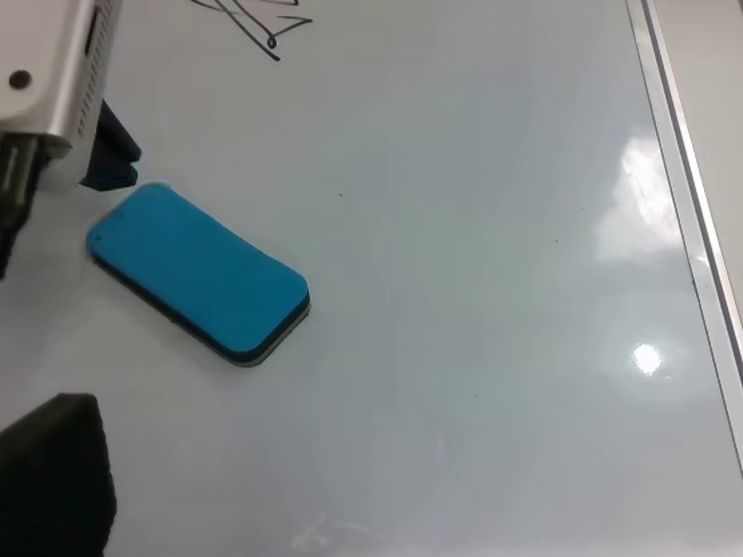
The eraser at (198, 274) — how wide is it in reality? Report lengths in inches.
2.1 in

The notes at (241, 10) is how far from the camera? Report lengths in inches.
21.0 in

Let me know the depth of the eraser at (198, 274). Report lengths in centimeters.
39.2 cm

